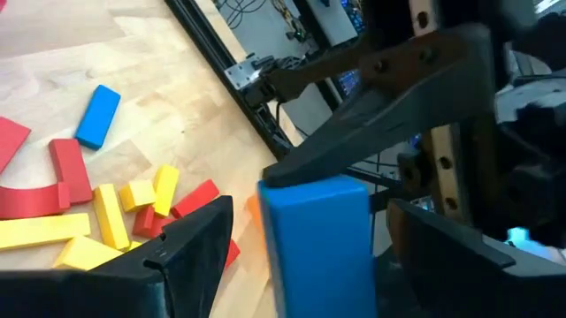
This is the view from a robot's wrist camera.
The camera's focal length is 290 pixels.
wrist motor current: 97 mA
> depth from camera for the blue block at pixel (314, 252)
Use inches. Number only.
3.3
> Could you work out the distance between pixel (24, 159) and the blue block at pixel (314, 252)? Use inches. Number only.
14.1
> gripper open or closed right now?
closed on an object
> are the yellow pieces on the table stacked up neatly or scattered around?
scattered around
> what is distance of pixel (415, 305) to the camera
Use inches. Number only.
4.6
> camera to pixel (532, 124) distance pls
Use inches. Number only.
4.1
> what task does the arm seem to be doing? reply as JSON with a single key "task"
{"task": "picking up or moving toy blocks"}
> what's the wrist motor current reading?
The wrist motor current is 97 mA.
